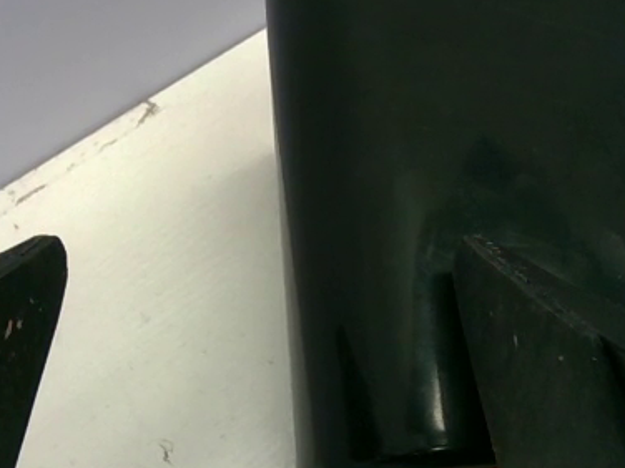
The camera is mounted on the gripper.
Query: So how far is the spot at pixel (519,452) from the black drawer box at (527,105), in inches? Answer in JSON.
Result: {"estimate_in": 3.8}
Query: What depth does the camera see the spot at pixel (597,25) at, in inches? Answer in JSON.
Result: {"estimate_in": 7.3}
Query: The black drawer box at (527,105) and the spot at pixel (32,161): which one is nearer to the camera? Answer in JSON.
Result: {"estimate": "black drawer box at (527,105)"}
